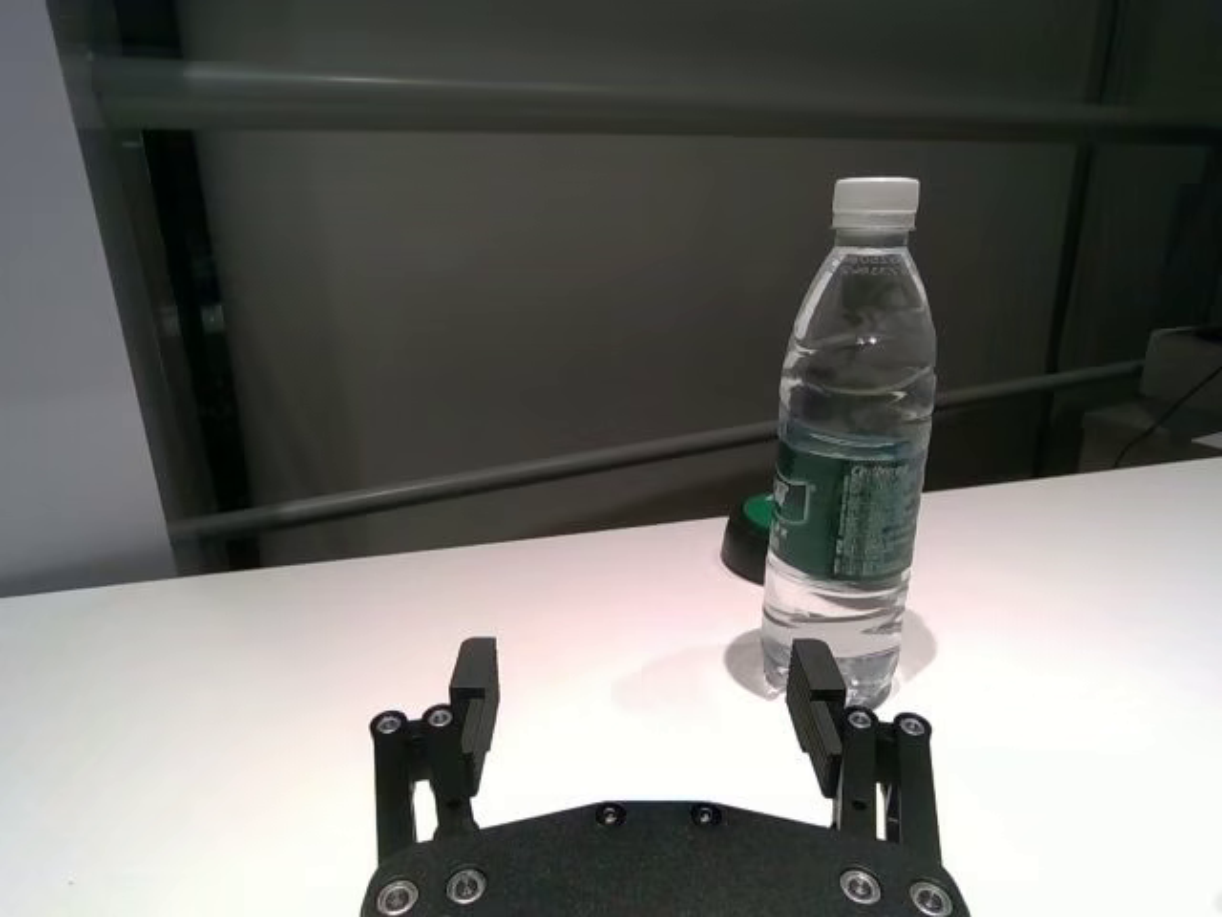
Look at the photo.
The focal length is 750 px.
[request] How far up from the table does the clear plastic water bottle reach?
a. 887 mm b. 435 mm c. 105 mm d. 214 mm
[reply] d
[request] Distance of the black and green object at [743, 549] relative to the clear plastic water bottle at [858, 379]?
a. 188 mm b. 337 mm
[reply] a
